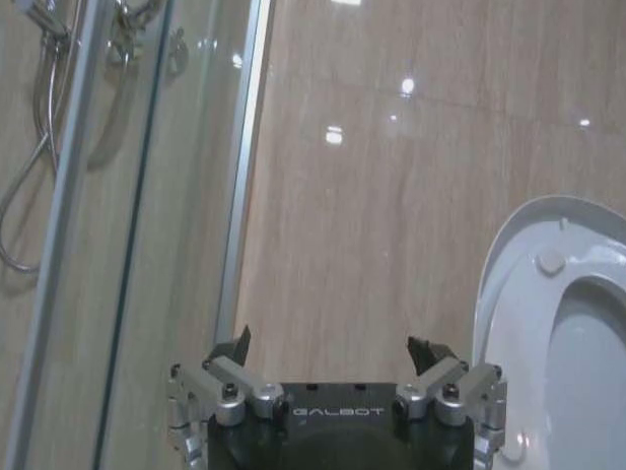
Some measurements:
1. Check if the spot at pixel (231, 133) is closer to camera than the spot at pixel (129, 323). Yes or no?
No
2. What's the depth of the spot at pixel (334, 58) in this frame? In cm, please. Answer in a sentence.
The depth of the spot at pixel (334, 58) is 77.9 centimeters.
3. Can you tell me which is farther away, the spot at pixel (512, 267) or the spot at pixel (297, 257)? Answer in a sentence.
Of the spot at pixel (512, 267) and the spot at pixel (297, 257), the one farther from the camera is the spot at pixel (297, 257).
